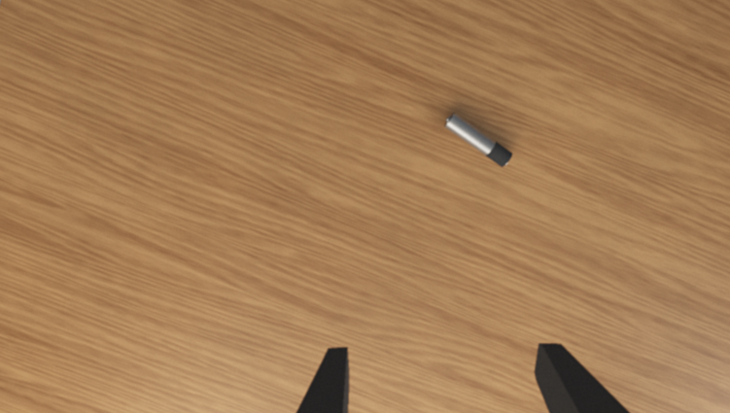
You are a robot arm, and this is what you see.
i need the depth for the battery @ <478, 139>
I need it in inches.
11.0 in
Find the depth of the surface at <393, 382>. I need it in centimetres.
32.2 cm
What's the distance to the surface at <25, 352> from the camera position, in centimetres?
32.3 cm
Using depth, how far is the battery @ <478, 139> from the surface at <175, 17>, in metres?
0.196 m
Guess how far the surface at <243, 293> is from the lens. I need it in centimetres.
31.2 cm
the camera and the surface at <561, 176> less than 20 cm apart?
No
